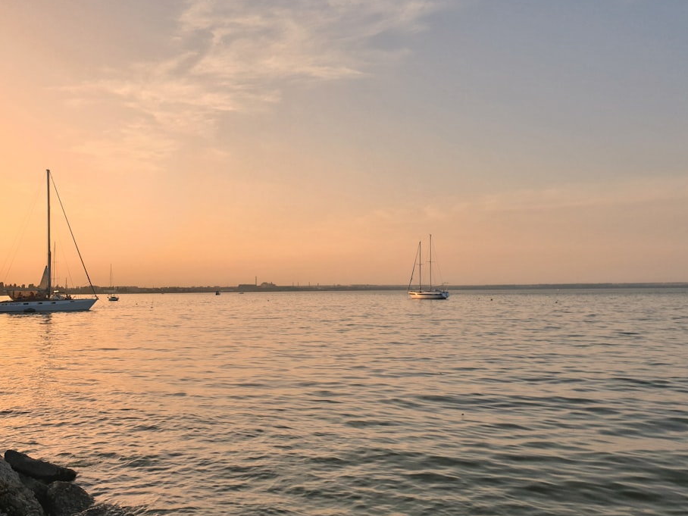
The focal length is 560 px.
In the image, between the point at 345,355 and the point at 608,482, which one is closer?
the point at 608,482

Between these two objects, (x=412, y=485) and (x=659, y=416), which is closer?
(x=412, y=485)

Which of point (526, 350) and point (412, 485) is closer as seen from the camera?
point (412, 485)

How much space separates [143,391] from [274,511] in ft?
47.4

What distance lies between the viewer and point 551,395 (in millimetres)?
21984

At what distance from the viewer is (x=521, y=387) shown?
23.7 metres

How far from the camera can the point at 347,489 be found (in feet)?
37.8

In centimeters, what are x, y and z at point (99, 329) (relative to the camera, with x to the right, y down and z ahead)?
(-2742, 802, 6218)

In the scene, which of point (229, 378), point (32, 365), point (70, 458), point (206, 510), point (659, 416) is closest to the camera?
point (206, 510)

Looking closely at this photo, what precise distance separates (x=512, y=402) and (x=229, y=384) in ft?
39.2

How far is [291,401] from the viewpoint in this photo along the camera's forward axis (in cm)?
2080

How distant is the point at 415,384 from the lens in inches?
968

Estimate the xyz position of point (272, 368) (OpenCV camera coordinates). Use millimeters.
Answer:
(-3837, 5935, 29860)

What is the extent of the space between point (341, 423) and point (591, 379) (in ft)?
46.6

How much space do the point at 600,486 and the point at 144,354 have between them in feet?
103

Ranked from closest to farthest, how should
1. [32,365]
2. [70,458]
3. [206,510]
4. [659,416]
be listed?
[206,510] < [70,458] < [659,416] < [32,365]

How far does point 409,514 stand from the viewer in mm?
10270

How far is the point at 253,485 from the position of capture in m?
11.8

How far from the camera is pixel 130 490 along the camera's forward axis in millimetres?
11513

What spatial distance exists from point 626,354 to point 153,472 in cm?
3188

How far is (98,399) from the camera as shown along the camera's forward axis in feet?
69.8

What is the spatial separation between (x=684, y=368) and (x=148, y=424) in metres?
26.5

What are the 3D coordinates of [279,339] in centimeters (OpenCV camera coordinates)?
(-563, 706, 4844)
